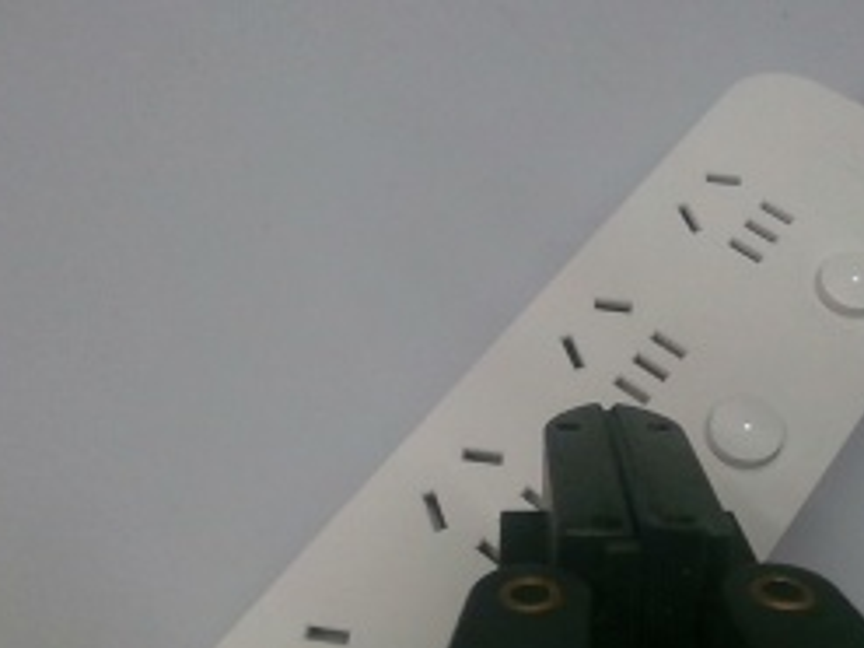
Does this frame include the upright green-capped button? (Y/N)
N
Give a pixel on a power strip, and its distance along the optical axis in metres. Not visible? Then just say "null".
(519,488), 0.141 metres
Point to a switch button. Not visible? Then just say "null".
(746,429)
